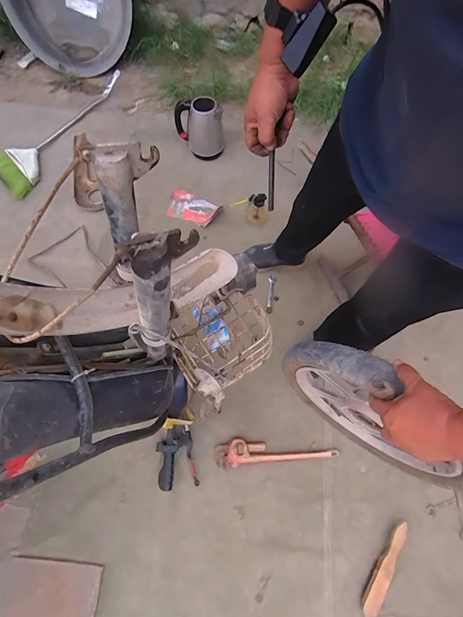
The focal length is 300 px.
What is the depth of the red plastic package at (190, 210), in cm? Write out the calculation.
Endpoints: (171, 195), (220, 211)
Actual span ≈ 21.8 cm
Span in the image = √((220 - 171)² + (211 - 195)²) = 52 px
Distance = focal length × actual span / span in the image = 300 × 21.8 / 52 = 125.8 cm
